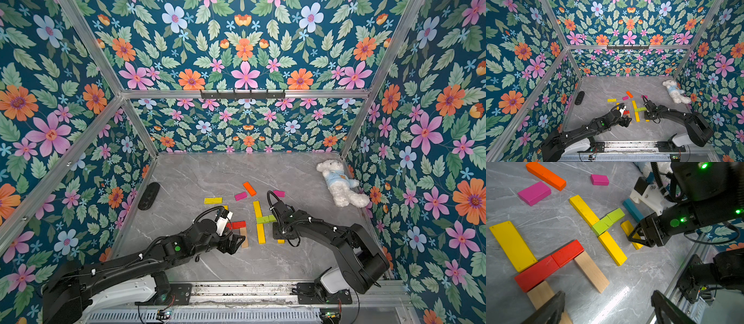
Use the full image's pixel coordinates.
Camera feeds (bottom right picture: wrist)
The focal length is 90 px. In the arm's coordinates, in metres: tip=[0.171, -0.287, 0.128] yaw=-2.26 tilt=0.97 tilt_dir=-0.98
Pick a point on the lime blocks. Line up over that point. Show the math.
Lime blocks: pixel (607, 222)
Going straight down, the gripper lands at: (589, 292)
Error right in the image ≈ 0.032 m
Error up in the image ≈ 0.166 m
Image right, in the arm's axes = (cos(yaw), sin(yaw)) = (cos(-2.26), sin(-2.26)) = (-0.636, -0.772)
Image up, in the arm's axes = (-sin(yaw), cos(yaw)) = (0.772, -0.636)
Move = error right × image right + error up × image up = 0.032 × (-0.636, -0.772) + 0.166 × (0.772, -0.636) = (0.108, -0.130) m
Goal = tip + move = (0.171, -0.287) + (0.108, -0.130) = (0.279, -0.417) m
Length of the move = √(0.108² + (-0.130)²) = 0.169 m
Lined up before moving (within 0.02 m)? 0.169 ≥ 0.02, so no
